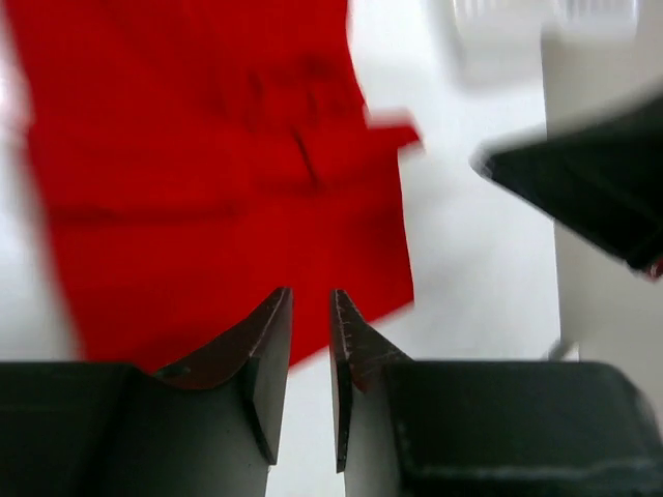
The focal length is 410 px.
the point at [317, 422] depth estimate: 29.2 centimeters
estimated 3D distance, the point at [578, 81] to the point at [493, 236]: 31.2 centimeters
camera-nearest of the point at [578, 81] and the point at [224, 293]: the point at [224, 293]
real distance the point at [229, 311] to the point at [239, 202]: 6.6 centimeters
